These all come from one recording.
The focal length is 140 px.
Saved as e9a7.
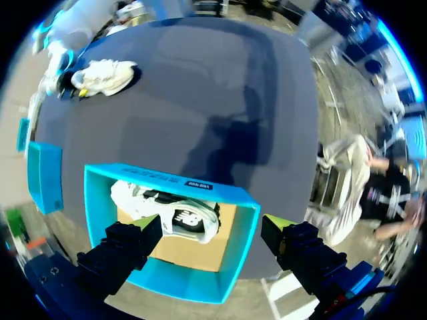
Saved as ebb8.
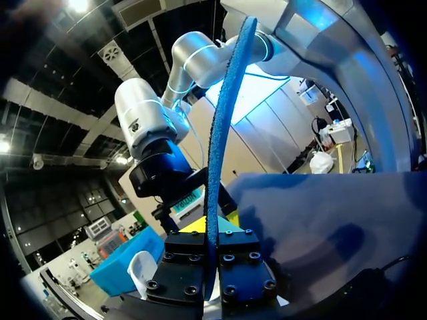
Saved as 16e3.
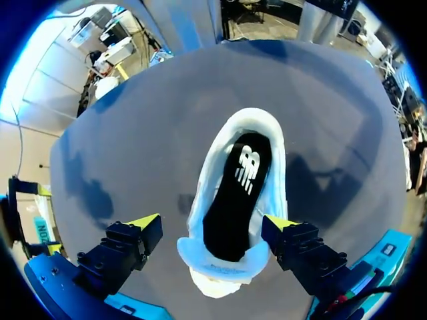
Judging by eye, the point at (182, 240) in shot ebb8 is 7.5 cm from the camera.
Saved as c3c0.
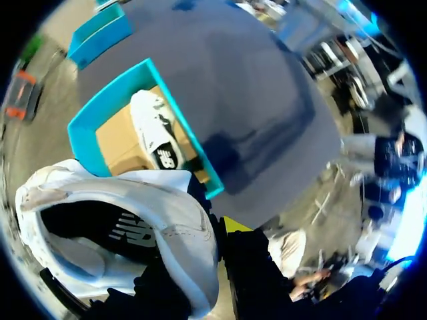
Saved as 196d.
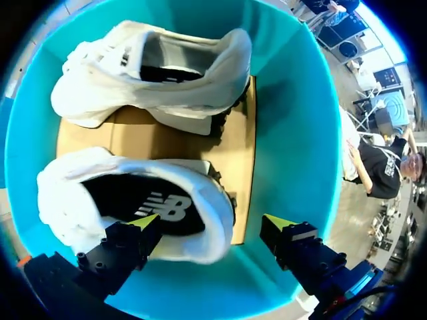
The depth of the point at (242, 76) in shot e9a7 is 35.5 cm.
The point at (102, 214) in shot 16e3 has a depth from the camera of 26.1 cm.
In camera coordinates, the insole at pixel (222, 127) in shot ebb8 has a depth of 6.9 cm.
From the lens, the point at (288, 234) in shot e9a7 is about 6.7 cm away.
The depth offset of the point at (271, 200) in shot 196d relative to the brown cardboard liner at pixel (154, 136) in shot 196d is -2.7 cm.
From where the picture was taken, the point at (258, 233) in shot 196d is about 16.5 cm away.
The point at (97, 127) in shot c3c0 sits 35.7 cm from the camera.
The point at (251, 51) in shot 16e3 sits 24.0 cm from the camera.
